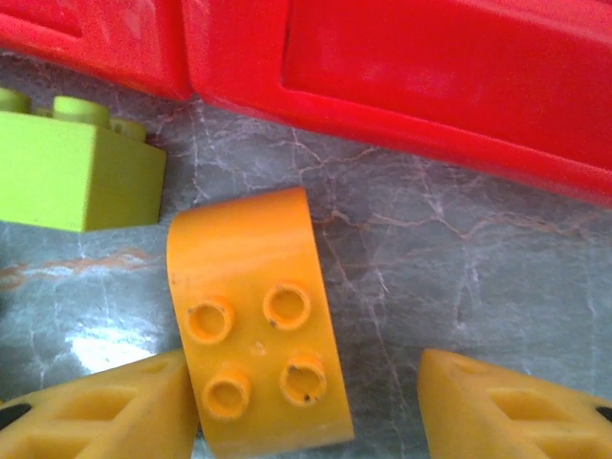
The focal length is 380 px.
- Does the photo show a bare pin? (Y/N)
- N
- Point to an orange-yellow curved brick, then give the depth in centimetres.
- x=253, y=320, 7.5cm
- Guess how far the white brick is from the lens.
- not in view
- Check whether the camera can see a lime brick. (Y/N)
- Y
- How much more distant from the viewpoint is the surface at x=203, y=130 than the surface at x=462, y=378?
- 2.1cm
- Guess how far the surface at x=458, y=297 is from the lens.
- 9.6cm
